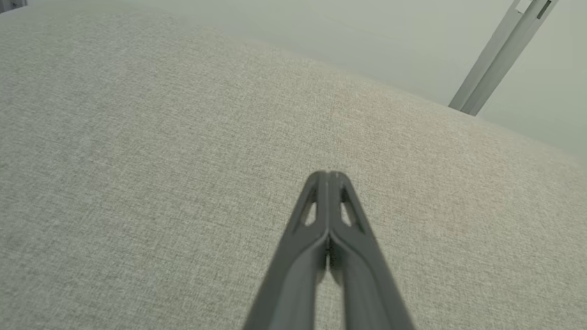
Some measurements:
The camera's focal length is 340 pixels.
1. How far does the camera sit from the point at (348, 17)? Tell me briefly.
Measured from the camera, the point at (348, 17) is 652 mm away.
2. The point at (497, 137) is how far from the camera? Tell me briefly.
The distance from the camera to the point at (497, 137) is 390 mm.
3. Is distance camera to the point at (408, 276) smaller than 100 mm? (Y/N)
N
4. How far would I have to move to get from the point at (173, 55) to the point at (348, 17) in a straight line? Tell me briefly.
The distance separating the point at (173, 55) and the point at (348, 17) is roughly 435 mm.
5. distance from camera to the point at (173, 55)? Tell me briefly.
The distance from the camera to the point at (173, 55) is 327 mm.
